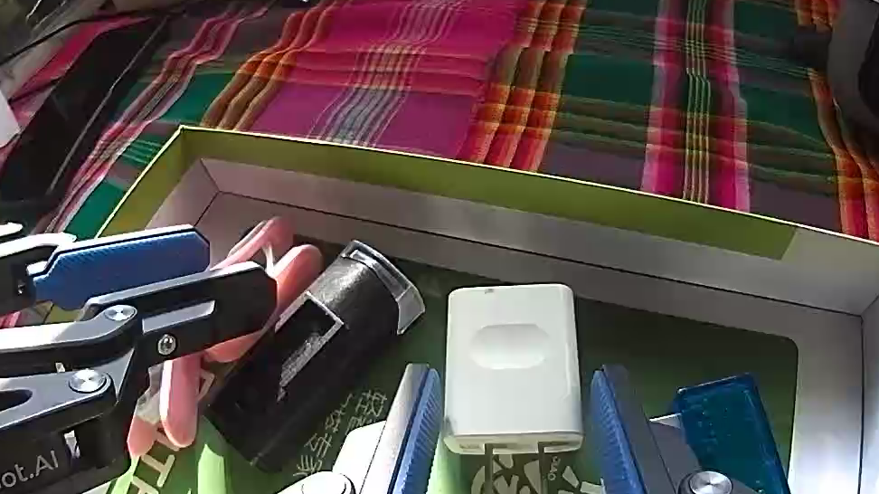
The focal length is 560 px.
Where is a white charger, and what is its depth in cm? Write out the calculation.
Location: (511, 366)
Opposite edges: (508, 286), (513, 452)
Apparent span = √((513 − 508)² + (452 − 286)²) = 166 px
Actual span ≈ 4.1 cm
Depth = focal length × actual span ÷ apparent span = 560 × 4.1 ÷ 166 = 13.8 cm
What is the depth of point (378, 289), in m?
0.144
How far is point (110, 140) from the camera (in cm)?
23.2
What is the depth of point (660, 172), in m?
0.191
